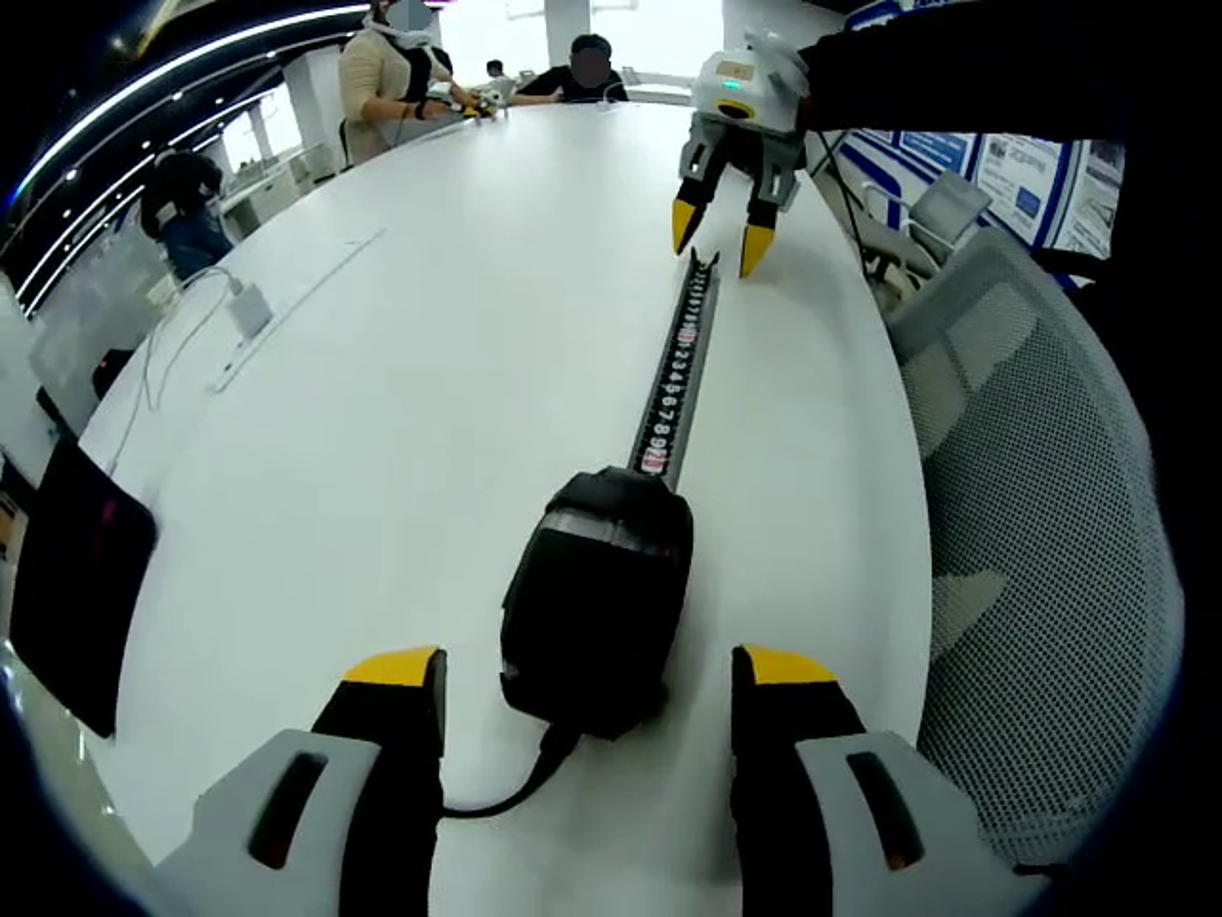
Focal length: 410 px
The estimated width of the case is 4.1 cm.
